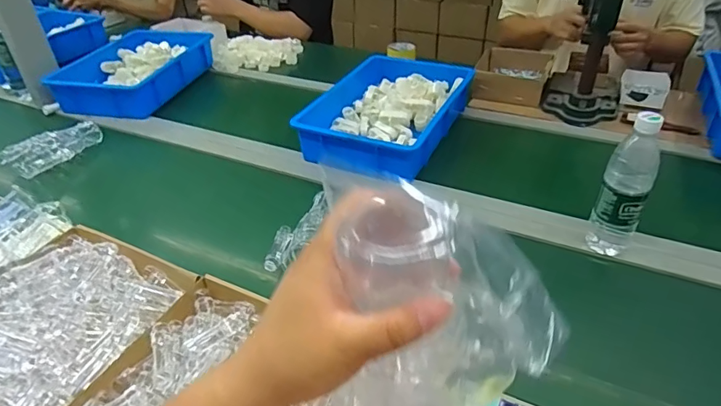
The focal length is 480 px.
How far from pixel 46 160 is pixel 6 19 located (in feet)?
1.432

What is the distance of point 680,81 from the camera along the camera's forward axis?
2.397 meters

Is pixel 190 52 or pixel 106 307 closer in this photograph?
pixel 106 307

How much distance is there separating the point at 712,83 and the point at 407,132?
2.289 ft

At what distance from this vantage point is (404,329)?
21.7cm

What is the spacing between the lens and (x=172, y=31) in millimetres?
1519

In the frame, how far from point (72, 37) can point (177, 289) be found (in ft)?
4.496

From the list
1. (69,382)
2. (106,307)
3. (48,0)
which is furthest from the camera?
(48,0)

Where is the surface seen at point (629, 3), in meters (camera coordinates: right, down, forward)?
(0.713, -0.528, 1.277)

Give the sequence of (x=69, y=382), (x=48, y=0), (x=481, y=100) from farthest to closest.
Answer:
(x=48, y=0)
(x=481, y=100)
(x=69, y=382)

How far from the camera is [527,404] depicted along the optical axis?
0.566 metres

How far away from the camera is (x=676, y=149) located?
1.041 metres

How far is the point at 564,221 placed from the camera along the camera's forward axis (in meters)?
0.831

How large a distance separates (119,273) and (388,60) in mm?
824

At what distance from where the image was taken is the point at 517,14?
4.710 feet

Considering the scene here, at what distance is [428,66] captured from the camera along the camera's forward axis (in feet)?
3.976

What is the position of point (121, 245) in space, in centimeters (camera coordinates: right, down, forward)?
(-35.8, 6.4, 72.1)

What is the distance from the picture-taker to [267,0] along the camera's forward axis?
71.54 inches

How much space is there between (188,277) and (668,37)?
1467 millimetres

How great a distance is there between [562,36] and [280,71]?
2.623 feet

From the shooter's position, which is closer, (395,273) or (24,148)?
(395,273)

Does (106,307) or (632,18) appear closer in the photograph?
(106,307)

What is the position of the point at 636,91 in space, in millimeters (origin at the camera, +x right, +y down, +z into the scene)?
(654, -265, 1142)
